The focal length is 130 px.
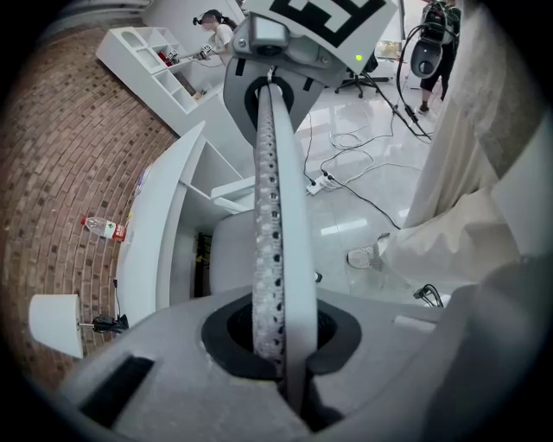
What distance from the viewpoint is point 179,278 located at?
2.197 feet

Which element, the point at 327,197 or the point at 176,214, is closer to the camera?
the point at 176,214

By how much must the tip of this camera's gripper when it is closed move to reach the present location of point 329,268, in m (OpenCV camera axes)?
(0.323, 0.268, 0.641)

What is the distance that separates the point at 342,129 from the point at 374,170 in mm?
609

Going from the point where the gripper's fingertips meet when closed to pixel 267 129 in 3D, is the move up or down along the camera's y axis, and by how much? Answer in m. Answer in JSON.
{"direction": "up", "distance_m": 0.121}

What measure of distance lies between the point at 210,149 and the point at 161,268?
63.6cm

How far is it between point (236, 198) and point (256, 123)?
3.424ft

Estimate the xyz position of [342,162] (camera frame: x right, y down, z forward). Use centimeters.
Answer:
(55.3, -46.0, 98.1)

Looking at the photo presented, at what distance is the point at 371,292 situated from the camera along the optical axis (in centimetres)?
60.5

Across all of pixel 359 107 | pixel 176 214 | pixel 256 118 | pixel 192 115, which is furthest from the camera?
pixel 359 107

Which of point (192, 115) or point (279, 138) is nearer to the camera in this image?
point (279, 138)

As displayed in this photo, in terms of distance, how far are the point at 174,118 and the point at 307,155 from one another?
4.351ft

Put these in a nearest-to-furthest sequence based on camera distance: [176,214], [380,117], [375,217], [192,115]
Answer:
[176,214] < [375,217] < [192,115] < [380,117]

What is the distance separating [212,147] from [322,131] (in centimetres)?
113.2

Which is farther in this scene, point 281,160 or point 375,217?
point 375,217

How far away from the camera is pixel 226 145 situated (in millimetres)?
1251

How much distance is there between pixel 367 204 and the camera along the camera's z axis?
802 millimetres

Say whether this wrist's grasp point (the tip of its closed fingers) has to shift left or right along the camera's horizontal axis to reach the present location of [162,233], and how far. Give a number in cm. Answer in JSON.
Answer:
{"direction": "left", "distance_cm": 32.4}

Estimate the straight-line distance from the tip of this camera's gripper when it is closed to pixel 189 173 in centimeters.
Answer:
57.3

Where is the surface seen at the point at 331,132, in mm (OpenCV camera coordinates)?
(562, -874, 1144)

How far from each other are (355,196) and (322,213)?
0.275m

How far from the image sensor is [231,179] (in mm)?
887

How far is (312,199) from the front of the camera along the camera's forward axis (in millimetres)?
966

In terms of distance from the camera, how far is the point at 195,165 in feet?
1.693

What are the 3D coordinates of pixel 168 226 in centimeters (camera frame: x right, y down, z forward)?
(-35.8, 3.0, 36.3)

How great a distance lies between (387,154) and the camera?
85.4 cm

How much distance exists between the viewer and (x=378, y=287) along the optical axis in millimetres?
598
